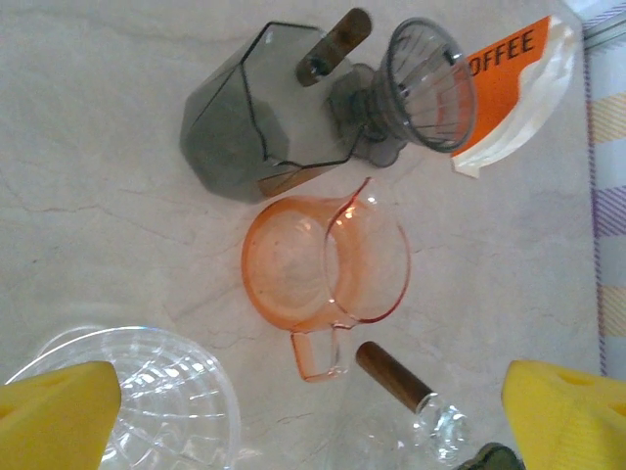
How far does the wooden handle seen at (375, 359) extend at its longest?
About 5.8 cm.
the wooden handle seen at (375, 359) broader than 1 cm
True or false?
true
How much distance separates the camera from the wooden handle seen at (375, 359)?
The camera is 28.2 cm from the wooden handle seen at (375, 359).
